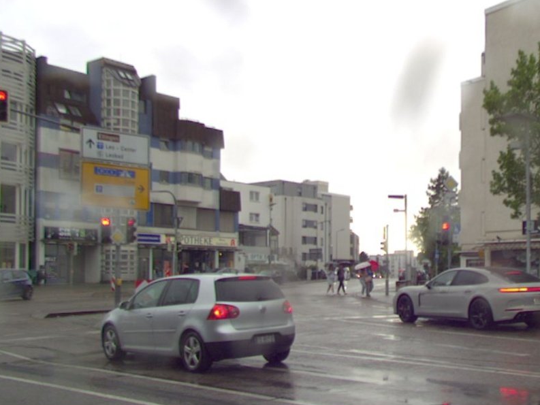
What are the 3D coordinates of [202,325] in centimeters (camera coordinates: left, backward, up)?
(97, -1005, -176)

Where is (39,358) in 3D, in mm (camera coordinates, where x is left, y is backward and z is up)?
(3855, -11939, -2599)

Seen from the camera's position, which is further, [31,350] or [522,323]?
[522,323]

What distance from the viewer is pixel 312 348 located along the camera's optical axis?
11631mm

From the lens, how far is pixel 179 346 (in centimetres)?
1059

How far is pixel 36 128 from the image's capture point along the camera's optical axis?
55.6 meters

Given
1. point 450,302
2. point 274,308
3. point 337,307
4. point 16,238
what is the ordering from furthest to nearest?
point 16,238 > point 337,307 > point 450,302 > point 274,308

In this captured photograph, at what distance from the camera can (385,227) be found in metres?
34.5

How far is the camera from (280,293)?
34.8 feet

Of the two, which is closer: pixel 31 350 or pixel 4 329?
pixel 31 350

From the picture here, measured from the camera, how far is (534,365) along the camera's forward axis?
8765 millimetres

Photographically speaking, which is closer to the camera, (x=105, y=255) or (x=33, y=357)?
(x=33, y=357)

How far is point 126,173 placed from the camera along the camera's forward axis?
22.8 m

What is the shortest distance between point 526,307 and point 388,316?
3.81 m

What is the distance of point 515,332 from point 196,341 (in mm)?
6345

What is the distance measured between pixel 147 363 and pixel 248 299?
190 cm

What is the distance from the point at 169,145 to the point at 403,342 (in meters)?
53.9

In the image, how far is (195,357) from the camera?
9990 millimetres

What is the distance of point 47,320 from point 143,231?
42.1 m

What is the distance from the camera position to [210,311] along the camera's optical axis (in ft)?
32.8

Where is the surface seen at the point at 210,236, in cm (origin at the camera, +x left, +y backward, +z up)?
(550, -6634, -327)

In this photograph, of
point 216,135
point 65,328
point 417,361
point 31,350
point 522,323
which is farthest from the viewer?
point 216,135

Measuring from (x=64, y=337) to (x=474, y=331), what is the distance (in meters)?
8.58
